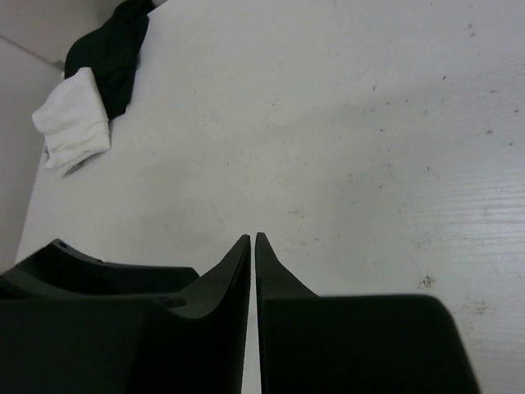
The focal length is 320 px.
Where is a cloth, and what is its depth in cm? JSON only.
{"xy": [71, 118], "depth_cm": 52.0}
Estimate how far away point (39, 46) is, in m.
0.71
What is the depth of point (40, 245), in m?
0.57
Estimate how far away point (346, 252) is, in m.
0.25
